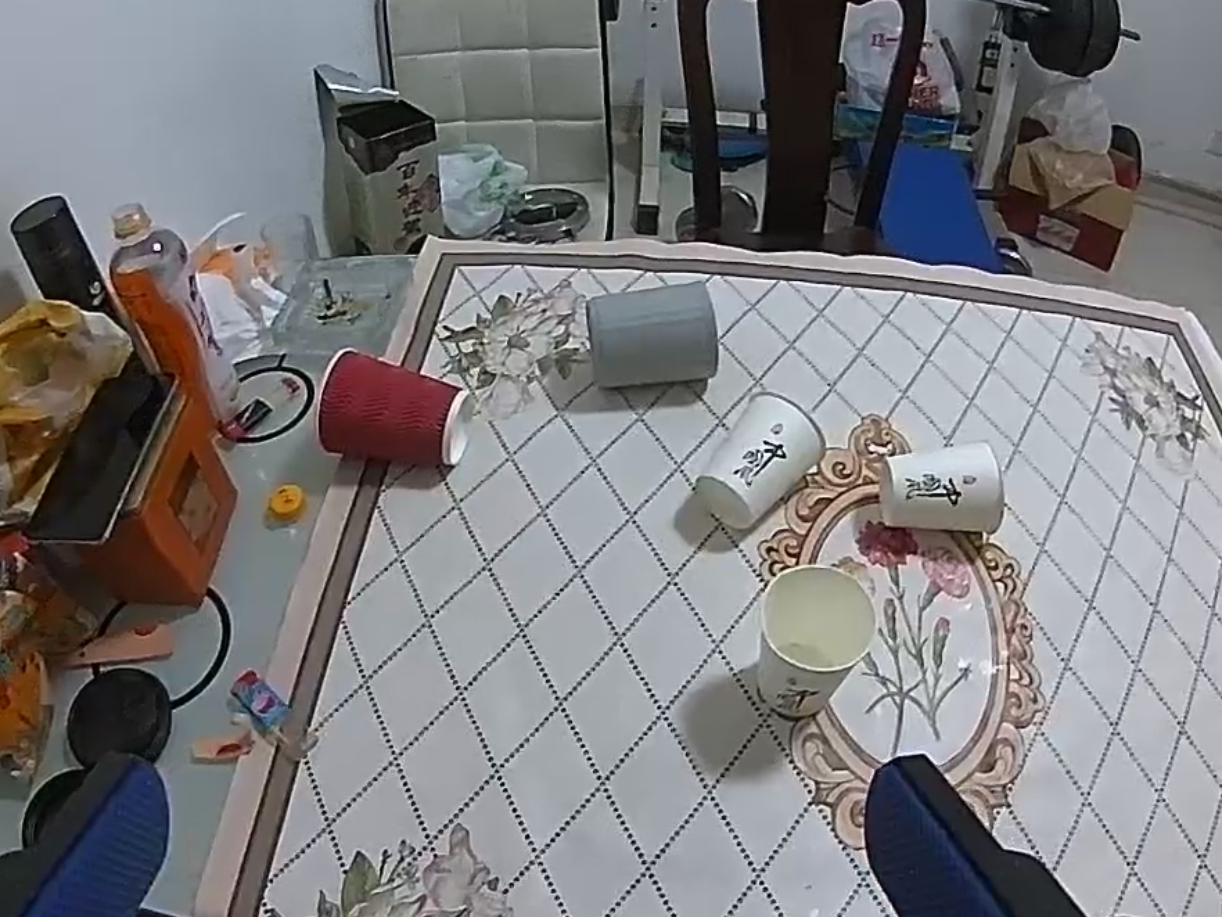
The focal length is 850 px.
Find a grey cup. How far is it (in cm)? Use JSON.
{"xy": [646, 337], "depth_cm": 68.5}
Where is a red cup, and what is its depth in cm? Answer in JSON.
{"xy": [377, 413], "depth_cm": 66.2}
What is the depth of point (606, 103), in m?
1.44
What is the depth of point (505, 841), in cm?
50.7
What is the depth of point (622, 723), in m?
0.55
